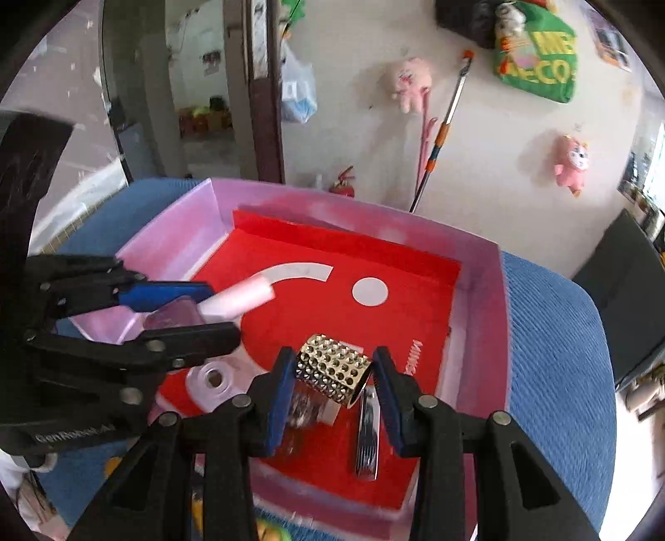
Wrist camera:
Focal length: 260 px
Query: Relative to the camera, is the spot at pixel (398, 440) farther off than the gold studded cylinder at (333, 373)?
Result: no
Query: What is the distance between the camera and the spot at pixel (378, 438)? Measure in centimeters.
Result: 14.1 centimeters
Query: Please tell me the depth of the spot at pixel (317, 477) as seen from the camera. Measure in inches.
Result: 5.1 inches
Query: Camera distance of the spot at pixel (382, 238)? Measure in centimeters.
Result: 22.6 centimeters
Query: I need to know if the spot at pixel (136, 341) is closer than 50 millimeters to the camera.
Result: no
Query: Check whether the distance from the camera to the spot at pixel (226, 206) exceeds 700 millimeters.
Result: no
